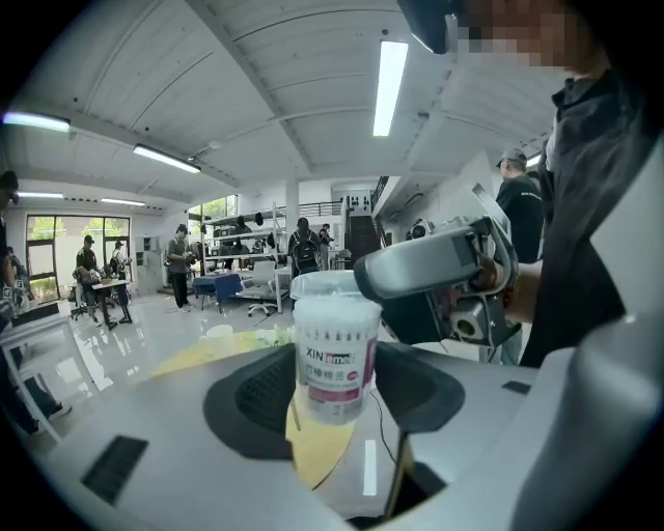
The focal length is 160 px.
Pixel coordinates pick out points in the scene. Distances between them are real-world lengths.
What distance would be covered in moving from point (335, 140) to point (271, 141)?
105.7 cm

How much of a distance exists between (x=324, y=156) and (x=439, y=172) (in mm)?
2463

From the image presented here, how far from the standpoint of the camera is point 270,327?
80.34 inches

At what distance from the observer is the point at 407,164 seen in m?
2.703

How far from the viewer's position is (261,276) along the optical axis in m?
2.629

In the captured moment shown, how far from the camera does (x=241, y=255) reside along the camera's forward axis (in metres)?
2.905

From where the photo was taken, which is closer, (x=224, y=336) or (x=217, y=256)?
(x=224, y=336)

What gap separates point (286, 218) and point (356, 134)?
2.083 m

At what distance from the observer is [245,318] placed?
2.264 metres

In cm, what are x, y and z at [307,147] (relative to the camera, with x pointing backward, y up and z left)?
(-234.6, 210.5, 43.2)

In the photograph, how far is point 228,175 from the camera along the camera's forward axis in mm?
2918

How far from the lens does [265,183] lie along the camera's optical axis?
3205mm

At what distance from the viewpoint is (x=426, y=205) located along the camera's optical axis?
4.243m

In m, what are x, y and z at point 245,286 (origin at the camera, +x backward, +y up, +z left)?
(-2.547, -0.346, 1.530)

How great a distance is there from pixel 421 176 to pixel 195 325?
5542 mm

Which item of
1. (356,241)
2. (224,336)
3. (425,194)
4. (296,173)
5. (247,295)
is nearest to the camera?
(224,336)

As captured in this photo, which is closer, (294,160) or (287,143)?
(287,143)

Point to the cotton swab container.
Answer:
[335,348]
